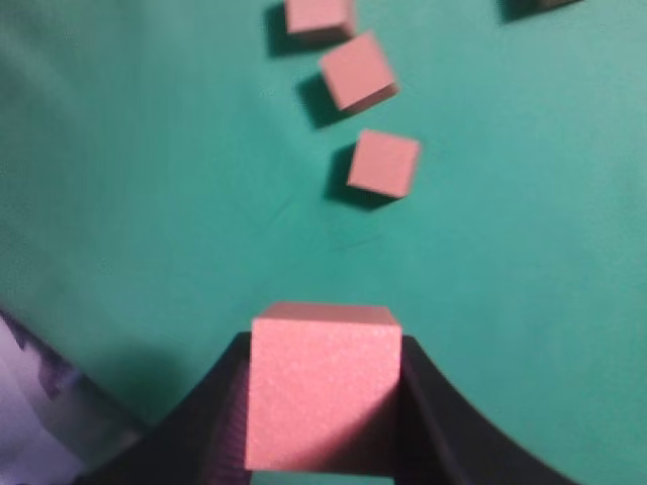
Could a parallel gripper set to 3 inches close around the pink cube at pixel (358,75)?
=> yes
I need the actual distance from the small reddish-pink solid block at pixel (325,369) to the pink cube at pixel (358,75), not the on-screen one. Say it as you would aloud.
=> eight inches
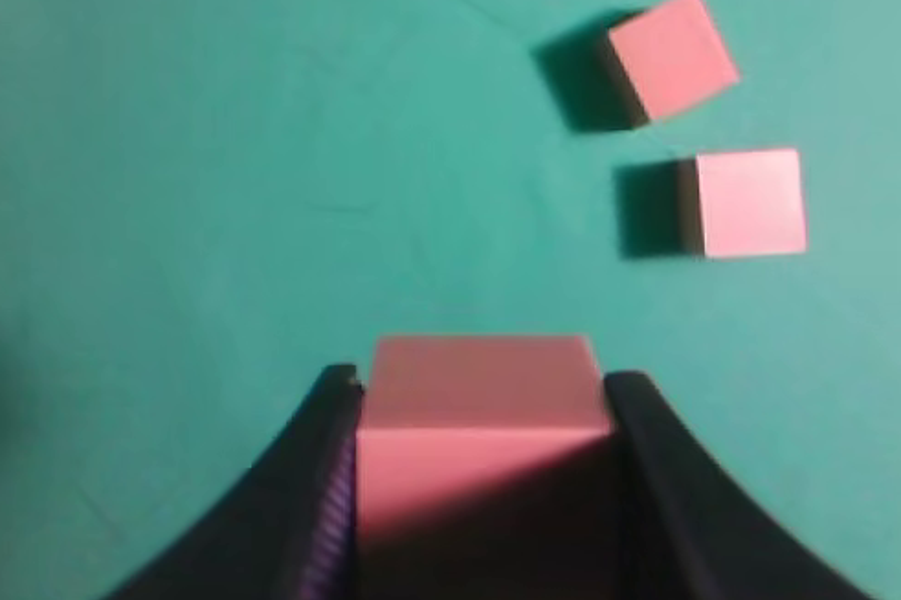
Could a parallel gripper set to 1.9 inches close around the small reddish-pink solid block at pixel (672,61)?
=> yes
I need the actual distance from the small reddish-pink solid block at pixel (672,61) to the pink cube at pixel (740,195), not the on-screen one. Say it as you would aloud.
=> two inches
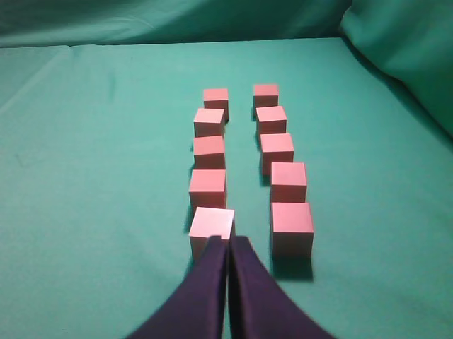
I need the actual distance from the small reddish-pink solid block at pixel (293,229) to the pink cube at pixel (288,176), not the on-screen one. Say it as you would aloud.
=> two inches
